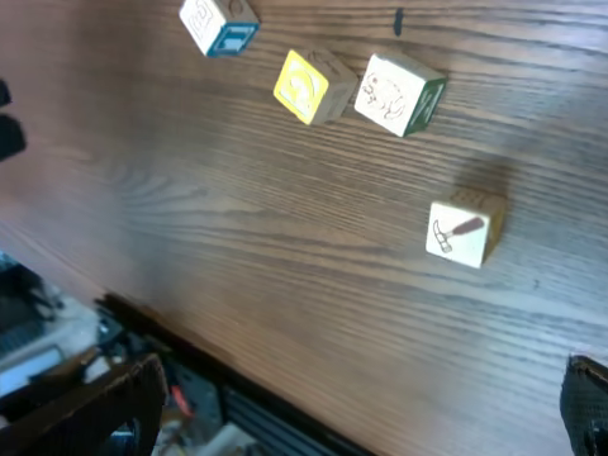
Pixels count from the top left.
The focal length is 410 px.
Input: distance from camera to the yellow-faced block @ (316, 86)?
Output: 9 in.
Input: Horizontal and vertical move so the jaws point at the yellow-faced block @ (316, 86)?
Output: Left: 1 in; up: 2 in.
